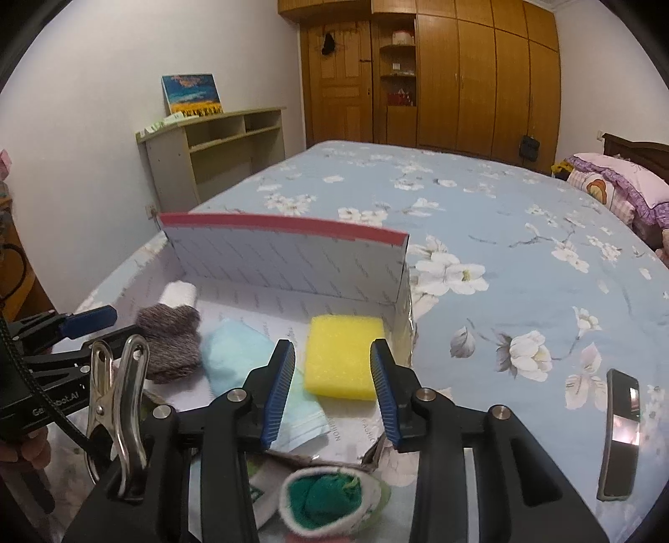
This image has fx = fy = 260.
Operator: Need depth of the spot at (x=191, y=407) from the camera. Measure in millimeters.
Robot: The spot at (x=191, y=407) has a depth from the camera of 171 millimeters.
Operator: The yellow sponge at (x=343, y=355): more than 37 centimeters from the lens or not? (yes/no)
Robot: No.
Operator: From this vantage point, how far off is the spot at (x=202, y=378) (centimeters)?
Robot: The spot at (x=202, y=378) lies at roughly 19.3 centimeters from the camera.
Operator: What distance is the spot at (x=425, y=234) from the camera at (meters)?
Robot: The camera sees the spot at (x=425, y=234) at a depth of 0.373 meters.
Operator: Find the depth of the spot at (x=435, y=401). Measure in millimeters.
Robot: The distance between the lens and the spot at (x=435, y=401) is 72 millimeters.
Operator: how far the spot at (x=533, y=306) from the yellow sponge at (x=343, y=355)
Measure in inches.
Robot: The spot at (x=533, y=306) and the yellow sponge at (x=343, y=355) are 9.8 inches apart.
